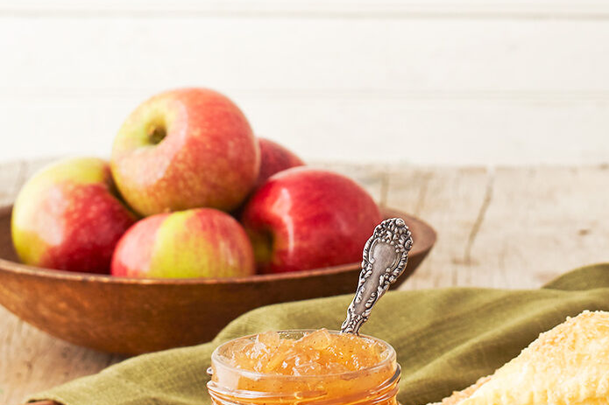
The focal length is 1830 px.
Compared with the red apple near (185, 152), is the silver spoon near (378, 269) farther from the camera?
no
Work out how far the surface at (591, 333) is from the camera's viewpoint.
69.2 centimetres
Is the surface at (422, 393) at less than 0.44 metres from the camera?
no
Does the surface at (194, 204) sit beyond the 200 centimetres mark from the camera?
no
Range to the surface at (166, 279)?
86.1 centimetres
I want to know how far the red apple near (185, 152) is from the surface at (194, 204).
2.7 centimetres
